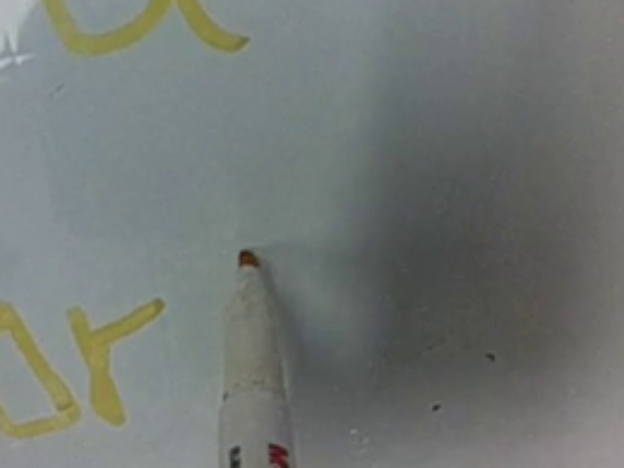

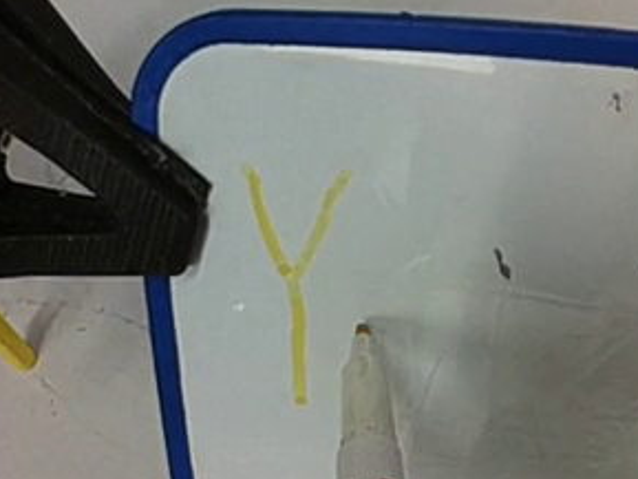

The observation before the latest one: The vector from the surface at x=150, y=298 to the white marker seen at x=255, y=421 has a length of 4 cm.
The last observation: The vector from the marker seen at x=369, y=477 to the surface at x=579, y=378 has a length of 5 cm.
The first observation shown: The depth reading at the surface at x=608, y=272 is 15 cm.
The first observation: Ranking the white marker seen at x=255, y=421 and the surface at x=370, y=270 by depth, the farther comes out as the surface at x=370, y=270.
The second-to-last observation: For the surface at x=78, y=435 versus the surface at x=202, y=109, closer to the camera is the surface at x=202, y=109.
